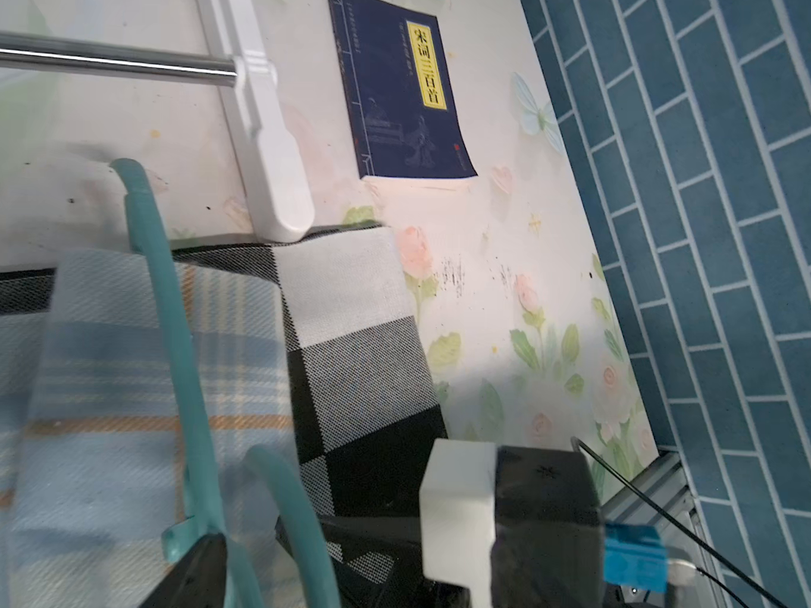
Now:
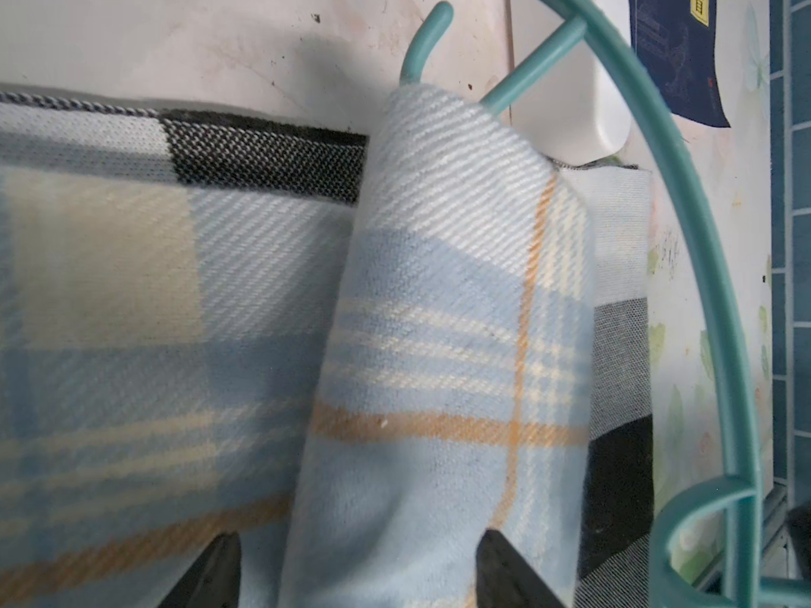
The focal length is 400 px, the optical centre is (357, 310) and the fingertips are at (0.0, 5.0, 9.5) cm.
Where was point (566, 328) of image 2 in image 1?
[229, 354]
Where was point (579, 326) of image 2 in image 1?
[246, 351]
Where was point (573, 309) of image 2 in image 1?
[236, 341]
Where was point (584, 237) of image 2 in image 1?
[247, 295]
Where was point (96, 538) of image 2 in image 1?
out of view
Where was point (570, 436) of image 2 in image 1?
[246, 422]
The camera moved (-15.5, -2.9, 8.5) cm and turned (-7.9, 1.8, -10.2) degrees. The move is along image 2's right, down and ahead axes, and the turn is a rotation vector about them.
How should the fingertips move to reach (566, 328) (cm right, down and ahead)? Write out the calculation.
In image 1: (229, 354)
Lens distortion: small
Corrected for the turn = (229, 354) rotated by (7.9, -1.8, 10.2) degrees = (214, 274)
Shift in x = 214 - 566 = -352 px
Pixels from centre = 214 - 357 = -143 px
Depth = (focal length · move right - pixels from centre · move ahead) / shift = (400 · (-15.5) - (-143) · 8.5) / (-352) = (-6200 - (-1215.5)) / (-352) = -4984.5 / (-352) = 14.2 cm
Right of the camera = (x - centre x) · depth / focal length = (566 - 357) · 14.2 / 400 = 7.4 cm
Down from the camera = (y - centre y) · depth / focal length = (328 - 310) · 14.2 / 400 = 0.6 cm
From the fingertips = (right, down, depth) - fingertips = (7.4, 0.6, 14.2) - (0.0, 5.0, 9.5) = (7.4, -4.4, 4.7) cm
Between the fingers? no
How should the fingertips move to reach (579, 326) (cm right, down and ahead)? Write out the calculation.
In image 1: (246, 351)
Lens distortion: small
Corrected for the turn = (246, 351) rotated by (7.9, -1.8, 10.2) degrees = (232, 275)
Shift in x = 232 - 579 = -347 px
Pixels from centre = 232 - 357 = -125 px
Depth = (focal length · move right - pixels from centre · move ahead) / shift = (400 · (-15.5) - (-125) · 8.5) / (-347) = (-6200 - (-1062.5)) / (-347) = -5137.5 / (-347) = 14.8 cm
Right of the camera = (x - centre x) · depth / focal length = (579 - 357) · 14.8 / 400 = 8.2 cm
Down from the camera = (y - centre y) · depth / focal length = (326 - 310) · 14.8 / 400 = 0.6 cm
From the fingertips = (right, down, depth) - fingertips = (8.2, 0.6, 14.8) - (0.0, 5.0, 9.5) = (8.2, -4.4, 5.3) cm
Between the fingers? no
